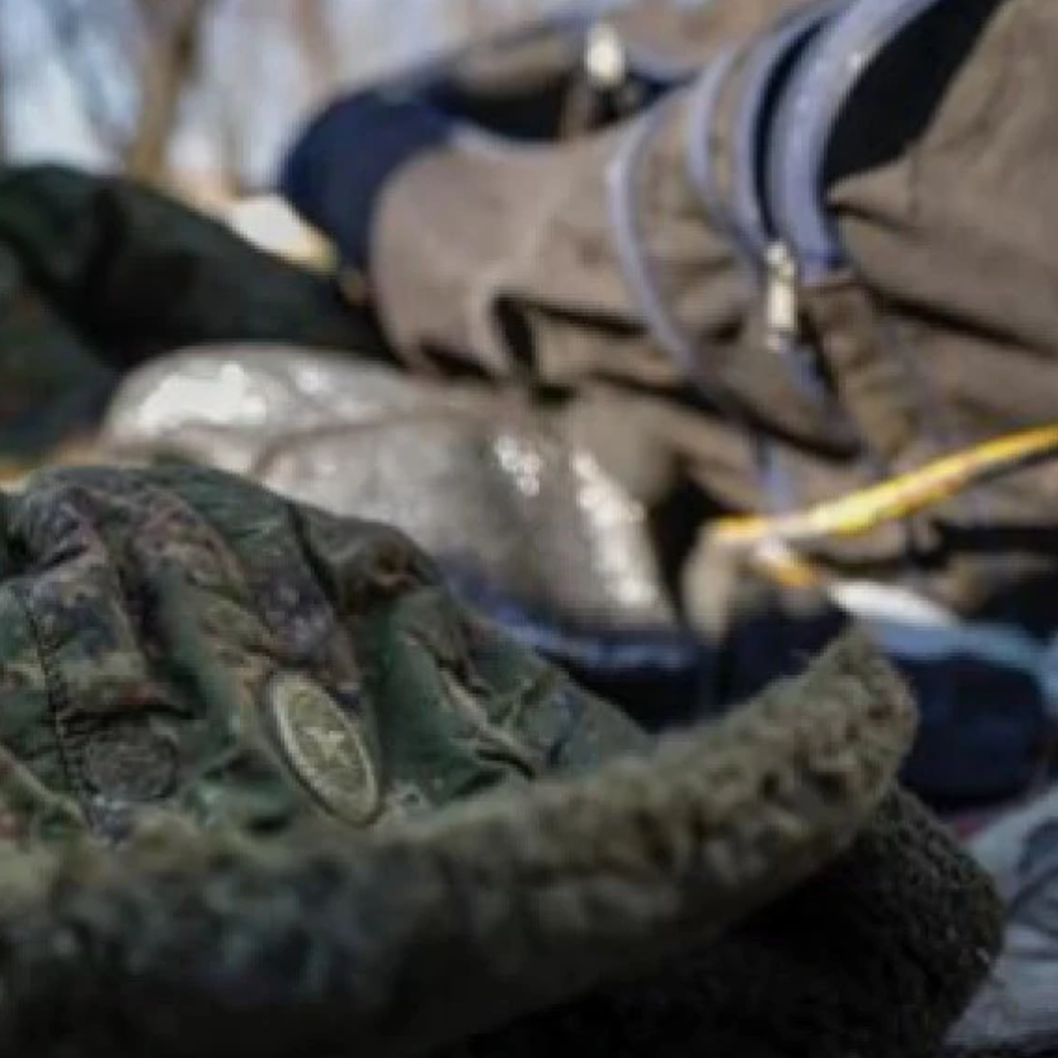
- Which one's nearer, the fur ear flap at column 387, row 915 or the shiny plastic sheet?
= fur ear flap
